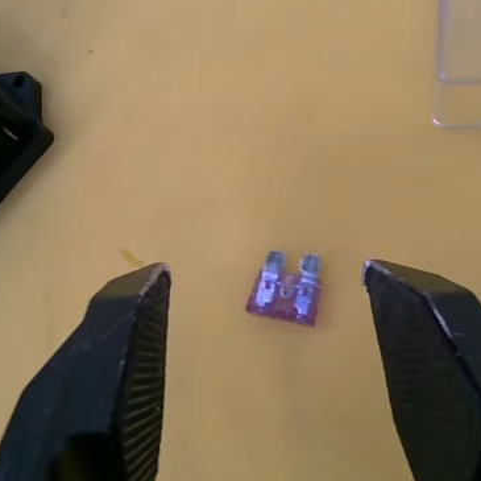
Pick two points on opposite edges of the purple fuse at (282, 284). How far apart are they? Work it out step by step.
Physical size ≈ 1.7 cm
Opposite edges: (255, 279), (320, 292)
Size in the image = √((320 − 255)² + (292 − 279)²) = 66 px
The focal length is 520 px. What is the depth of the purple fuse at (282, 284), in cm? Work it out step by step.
Depth = focal length × physical size / size in the image = 520 × 1.7 / 66 = 13.4 cm
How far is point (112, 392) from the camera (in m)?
0.061
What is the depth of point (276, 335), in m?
0.132
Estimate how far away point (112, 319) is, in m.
0.071
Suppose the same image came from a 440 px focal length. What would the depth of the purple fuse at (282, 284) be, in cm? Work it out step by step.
Depth = focal length × physical size / size in the image = 440 × 1.7 / 66 = 11.3 cm
